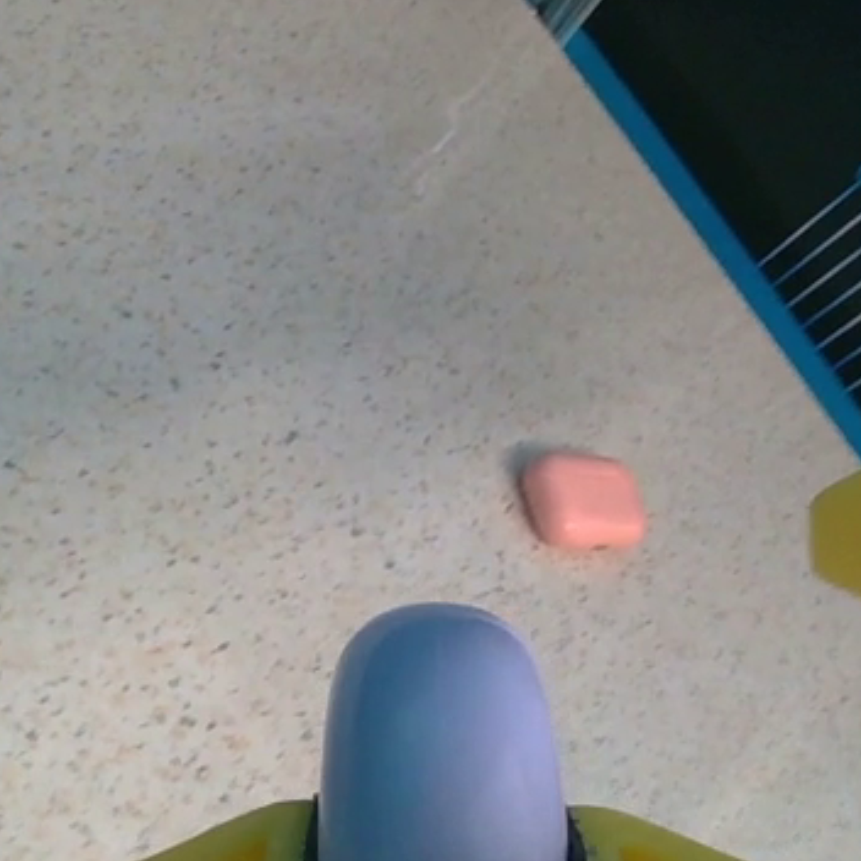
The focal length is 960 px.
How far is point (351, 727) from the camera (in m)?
0.078
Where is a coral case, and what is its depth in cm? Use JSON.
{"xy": [580, 500], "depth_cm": 40.7}
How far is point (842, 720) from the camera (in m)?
0.471
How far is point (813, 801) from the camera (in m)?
0.430
